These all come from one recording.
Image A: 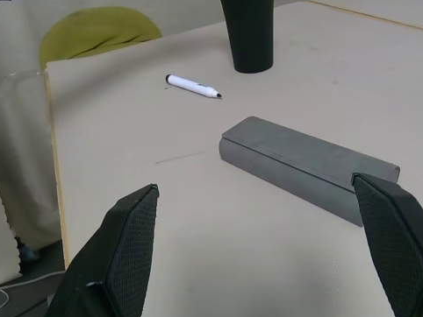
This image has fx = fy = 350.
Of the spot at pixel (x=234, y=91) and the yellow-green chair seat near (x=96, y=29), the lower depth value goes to the spot at pixel (x=234, y=91).
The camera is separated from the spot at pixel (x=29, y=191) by 117.9 centimeters.
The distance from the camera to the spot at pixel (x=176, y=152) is 38.6 centimeters.
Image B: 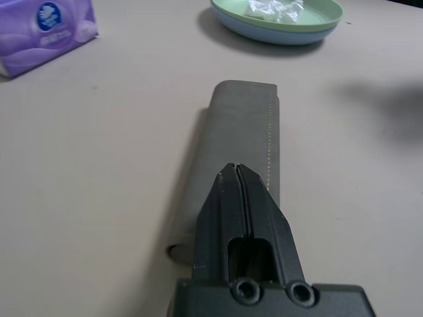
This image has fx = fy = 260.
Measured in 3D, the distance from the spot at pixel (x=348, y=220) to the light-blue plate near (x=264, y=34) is 25.3 centimeters.
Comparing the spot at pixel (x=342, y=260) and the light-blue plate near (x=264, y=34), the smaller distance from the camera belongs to the spot at pixel (x=342, y=260).
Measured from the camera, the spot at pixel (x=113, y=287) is 14.0 centimeters away.
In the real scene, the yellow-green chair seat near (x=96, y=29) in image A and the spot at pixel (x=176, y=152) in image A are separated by 75.1 centimeters, point to point.
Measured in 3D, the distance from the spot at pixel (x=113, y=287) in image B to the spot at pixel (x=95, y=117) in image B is 14.5 centimeters.
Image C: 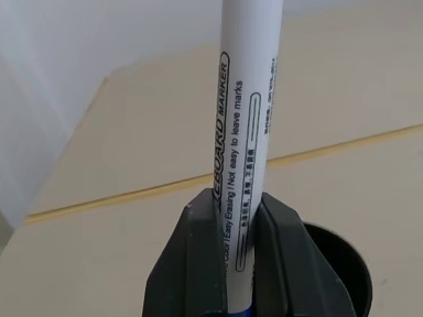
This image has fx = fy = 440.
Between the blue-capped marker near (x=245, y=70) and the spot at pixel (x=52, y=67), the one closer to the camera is the blue-capped marker near (x=245, y=70).
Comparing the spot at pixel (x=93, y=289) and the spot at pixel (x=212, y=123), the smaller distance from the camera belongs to the spot at pixel (x=93, y=289).
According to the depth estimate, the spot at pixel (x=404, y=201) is 36.1 centimeters from the camera.
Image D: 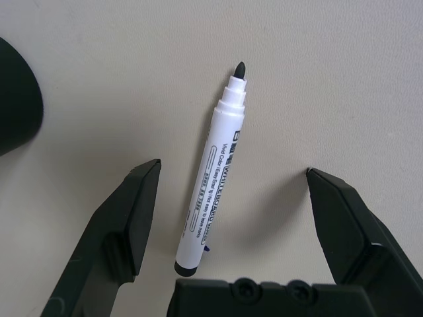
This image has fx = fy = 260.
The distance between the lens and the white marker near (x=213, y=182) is 12.3 centimeters.
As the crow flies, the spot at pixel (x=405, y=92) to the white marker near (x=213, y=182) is 9.2 centimeters.
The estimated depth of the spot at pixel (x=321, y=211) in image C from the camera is 37.7 centimeters.
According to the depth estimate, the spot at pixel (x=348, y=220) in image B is 18.6 centimeters from the camera.
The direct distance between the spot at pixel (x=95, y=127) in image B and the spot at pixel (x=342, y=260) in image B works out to 21.1 centimeters.
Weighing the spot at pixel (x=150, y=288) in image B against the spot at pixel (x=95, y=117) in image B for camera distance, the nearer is the spot at pixel (x=150, y=288) in image B.
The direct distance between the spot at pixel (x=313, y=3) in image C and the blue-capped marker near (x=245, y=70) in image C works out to 107.3 centimeters.
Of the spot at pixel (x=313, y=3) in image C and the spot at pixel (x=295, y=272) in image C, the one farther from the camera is the spot at pixel (x=313, y=3) in image C.
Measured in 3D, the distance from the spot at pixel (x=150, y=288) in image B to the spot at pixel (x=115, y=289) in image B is 1.9 centimeters.
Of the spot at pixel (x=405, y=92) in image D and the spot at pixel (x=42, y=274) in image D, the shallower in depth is the spot at pixel (x=405, y=92) in image D.
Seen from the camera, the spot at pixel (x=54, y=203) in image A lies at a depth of 122.8 centimeters.
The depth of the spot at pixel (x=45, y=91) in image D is 12.8 centimeters.
